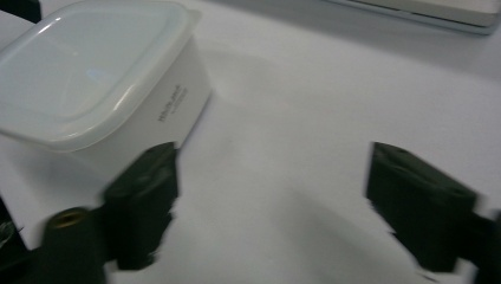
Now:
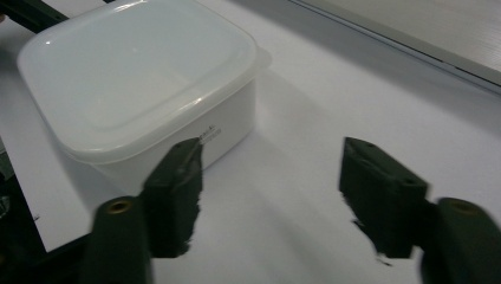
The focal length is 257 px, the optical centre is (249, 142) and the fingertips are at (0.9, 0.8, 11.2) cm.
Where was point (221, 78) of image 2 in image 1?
[162, 49]
